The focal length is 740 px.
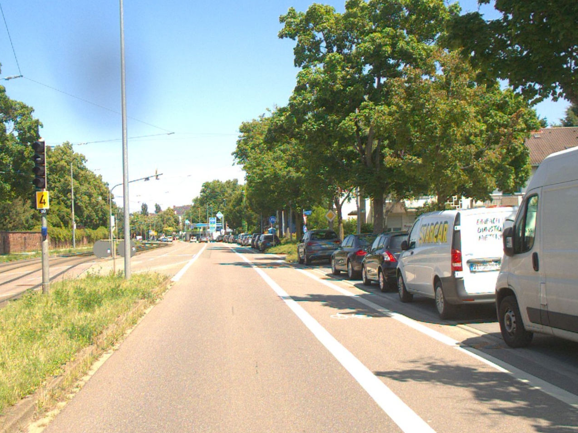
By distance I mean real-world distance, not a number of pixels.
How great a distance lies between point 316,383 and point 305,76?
25.0 metres

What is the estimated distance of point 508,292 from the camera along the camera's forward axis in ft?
35.1

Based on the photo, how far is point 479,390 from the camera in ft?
24.0

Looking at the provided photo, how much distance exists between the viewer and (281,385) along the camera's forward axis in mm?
7361

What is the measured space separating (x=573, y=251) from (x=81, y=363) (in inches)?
218

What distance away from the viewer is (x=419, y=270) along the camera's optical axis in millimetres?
14964

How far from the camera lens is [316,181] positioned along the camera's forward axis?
45903mm

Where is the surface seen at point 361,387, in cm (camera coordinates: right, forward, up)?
(71, 727, -160)

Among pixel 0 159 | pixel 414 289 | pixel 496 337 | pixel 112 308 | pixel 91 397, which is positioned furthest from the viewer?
pixel 0 159

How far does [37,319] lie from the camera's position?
10.9 meters

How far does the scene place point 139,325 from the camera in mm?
11991

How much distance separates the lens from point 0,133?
5591 centimetres

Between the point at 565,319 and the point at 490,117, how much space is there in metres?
23.9

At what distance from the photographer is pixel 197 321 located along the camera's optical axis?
41.3 ft

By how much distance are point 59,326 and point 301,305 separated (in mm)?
6484

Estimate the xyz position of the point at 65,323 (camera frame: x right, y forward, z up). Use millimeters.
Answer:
(-3210, 10404, -1474)

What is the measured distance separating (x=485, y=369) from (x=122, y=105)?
1429cm

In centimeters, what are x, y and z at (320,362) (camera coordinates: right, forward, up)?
(37, 863, -163)

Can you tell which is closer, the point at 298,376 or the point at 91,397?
the point at 91,397

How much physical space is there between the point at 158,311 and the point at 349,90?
62.7ft

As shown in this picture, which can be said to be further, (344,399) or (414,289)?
(414,289)

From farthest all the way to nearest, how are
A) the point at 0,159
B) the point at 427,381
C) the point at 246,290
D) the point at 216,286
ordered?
1. the point at 0,159
2. the point at 216,286
3. the point at 246,290
4. the point at 427,381

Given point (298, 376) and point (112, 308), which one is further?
point (112, 308)
